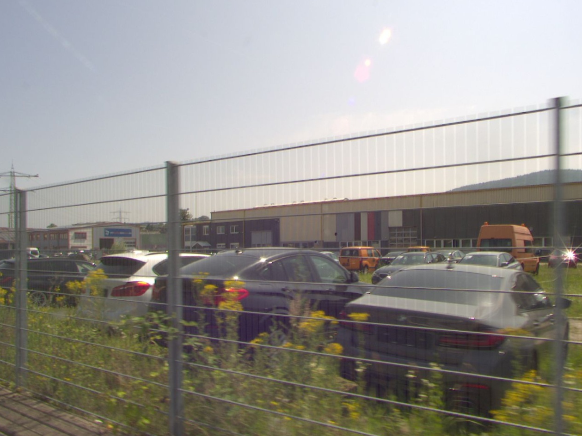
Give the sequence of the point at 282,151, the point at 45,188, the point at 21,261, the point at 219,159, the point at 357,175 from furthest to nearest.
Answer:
the point at 21,261
the point at 45,188
the point at 219,159
the point at 282,151
the point at 357,175

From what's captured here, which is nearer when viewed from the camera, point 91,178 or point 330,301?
point 330,301

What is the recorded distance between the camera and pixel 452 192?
56.9 metres

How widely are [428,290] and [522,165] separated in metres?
0.72

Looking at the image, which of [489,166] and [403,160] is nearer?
[489,166]

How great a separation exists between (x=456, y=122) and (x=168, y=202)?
81.0 inches

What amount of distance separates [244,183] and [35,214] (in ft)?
9.19

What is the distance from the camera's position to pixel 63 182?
4.38m

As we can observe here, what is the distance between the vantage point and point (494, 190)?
178 feet

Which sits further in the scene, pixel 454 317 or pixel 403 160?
pixel 454 317

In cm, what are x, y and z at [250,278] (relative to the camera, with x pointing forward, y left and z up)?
(290, 26, -37)

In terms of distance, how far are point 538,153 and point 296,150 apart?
4.27ft

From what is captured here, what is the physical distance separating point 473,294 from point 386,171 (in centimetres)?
77

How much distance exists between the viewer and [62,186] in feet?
14.1

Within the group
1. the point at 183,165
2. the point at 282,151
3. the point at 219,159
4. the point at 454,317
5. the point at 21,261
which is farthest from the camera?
the point at 21,261

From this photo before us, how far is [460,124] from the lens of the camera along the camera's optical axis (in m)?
2.05

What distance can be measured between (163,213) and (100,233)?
83 centimetres

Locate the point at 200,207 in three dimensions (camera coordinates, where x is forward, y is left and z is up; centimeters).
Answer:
(323, 64, 7)

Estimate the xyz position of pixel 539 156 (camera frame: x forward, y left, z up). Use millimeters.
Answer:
(2064, -1112, 265)

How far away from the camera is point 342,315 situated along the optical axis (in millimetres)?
4618

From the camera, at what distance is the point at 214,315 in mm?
4325

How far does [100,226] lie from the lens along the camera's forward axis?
3.79 meters

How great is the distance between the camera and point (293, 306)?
4510 millimetres
